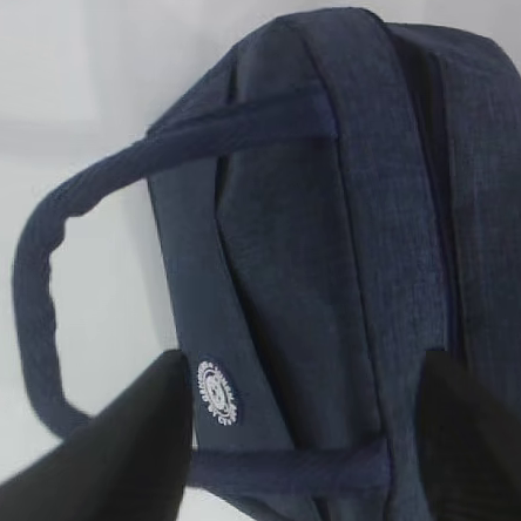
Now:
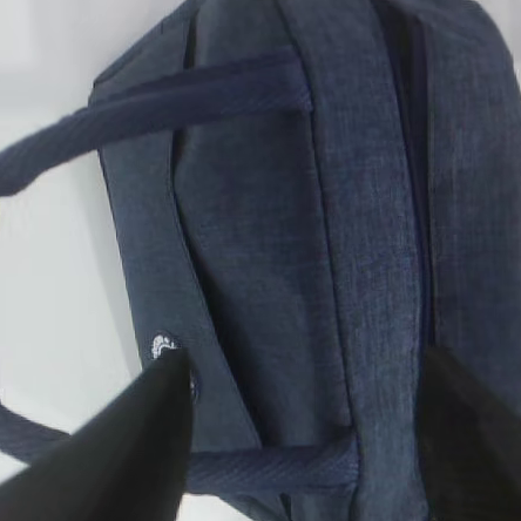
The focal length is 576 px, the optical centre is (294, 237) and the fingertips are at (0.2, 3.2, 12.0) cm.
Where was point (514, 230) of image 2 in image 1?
out of view
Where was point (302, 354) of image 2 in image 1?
[333, 362]
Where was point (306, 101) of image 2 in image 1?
[333, 129]
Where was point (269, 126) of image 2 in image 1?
[300, 154]
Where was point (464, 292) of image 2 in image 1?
[490, 310]
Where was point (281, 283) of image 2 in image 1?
[313, 296]
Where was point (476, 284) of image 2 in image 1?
[502, 301]
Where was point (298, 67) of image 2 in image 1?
[325, 98]
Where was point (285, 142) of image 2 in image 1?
[314, 166]
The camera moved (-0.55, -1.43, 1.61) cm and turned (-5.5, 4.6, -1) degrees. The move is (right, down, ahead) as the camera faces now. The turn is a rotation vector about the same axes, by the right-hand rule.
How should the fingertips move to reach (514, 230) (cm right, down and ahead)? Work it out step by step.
Match in image 1: out of view, so can't triangulate
Depth by eye ≈ 19.7 cm
Right of the camera = (x − centre x) × depth / focal length = (514 − 294) × 19.7 / 576 = 7.5 cm
Down from the camera = (y − centre y) × depth / focal length = (230 − 237) × 19.7 / 576 = -0.2 cm
Offset = (right, down, depth) − fingertips = (7.5, -0.2, 19.7) − (0.2, 3.2, 12.0) = (7.3, -3.4, 7.7) cm
Would the fingertips close on that exact spot? no
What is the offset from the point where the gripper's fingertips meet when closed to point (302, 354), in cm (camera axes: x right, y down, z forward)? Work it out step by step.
Match in image 1: (333, 362)
Lens distortion: small
Corrected for the turn = (333, 362) rotated by (5.5, -4.6, 1) degrees = (285, 305)
Shift in y = 305 − 354 = -49 px
Pixels from centre = 305 − 237 = 68 px
Depth = (focal length × move down − pixels from centre × move ahead) / shift = (576 × (-1.43) − 68 × 1.61) / (-49) = (-823.68 − 109.48) / (-49) = -933.16 / (-49) = 19.0 cm
Right of the camera = (x − centre x) × depth / focal length = (302 − 294) × 19.0 / 576 = 0.3 cm
Down from the camera = (y − centre y) × depth / focal length = (354 − 237) × 19.0 / 576 = 3.9 cm
Offset = (right, down, depth) − fingertips = (0.3, 3.9, 19.0) − (0.2, 3.2, 12.0) = (0.1, 0.7, 7.0) cm
Would the fingertips close on that exact spot? no
